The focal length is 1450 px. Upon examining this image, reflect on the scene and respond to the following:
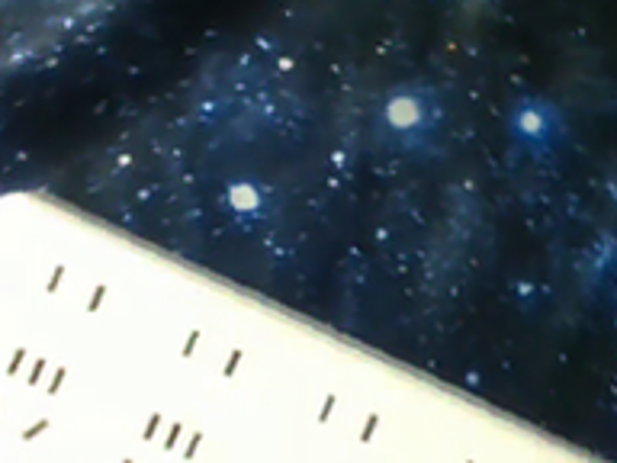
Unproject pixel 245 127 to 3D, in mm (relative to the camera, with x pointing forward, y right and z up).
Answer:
(417, -18, 30)

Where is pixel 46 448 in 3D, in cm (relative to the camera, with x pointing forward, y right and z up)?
(39.7, -7.0, -5.8)

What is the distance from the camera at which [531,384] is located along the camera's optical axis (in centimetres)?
41.2

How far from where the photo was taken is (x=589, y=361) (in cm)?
41.0

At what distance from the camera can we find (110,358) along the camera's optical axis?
39.5cm

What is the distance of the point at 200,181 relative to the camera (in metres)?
0.418

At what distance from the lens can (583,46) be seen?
408 millimetres

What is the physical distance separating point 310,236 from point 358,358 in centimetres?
4.3

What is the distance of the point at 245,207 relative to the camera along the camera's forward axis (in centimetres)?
41.7

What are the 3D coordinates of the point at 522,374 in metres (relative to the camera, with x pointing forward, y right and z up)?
(0.412, 0.061, -0.041)

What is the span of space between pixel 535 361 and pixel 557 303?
0.69 inches

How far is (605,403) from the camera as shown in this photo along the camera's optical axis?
0.410 meters

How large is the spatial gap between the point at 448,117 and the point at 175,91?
7.9 cm

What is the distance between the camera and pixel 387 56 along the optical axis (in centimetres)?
41.4

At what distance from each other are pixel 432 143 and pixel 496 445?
0.087m

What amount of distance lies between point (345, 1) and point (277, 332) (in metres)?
0.098

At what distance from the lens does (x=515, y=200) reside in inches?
16.18
